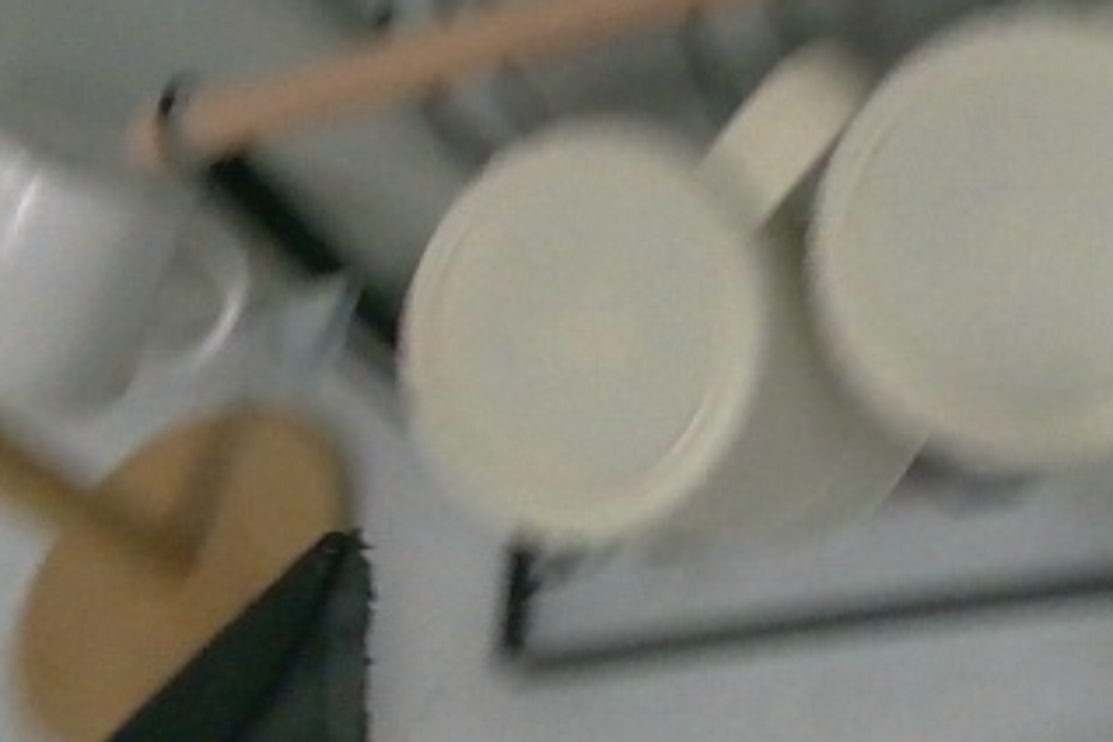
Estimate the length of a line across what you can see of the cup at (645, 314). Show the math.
Real size ≈ 7.0 cm
Opposite edges: (618, 121), (676, 537)
Size in the image = √((676 - 618)² + (537 - 121)²) = 420 px
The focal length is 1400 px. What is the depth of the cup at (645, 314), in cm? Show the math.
Depth = focal length · real size / size in the image = 1400 · 7.0 / 420 = 23.3 cm
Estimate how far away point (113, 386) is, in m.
0.363
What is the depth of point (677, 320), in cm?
22.7
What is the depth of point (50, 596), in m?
0.464
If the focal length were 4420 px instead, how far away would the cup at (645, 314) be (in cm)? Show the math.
Depth = focal length · real size / size in the image = 4420 · 7.0 / 420 = 73.7 cm
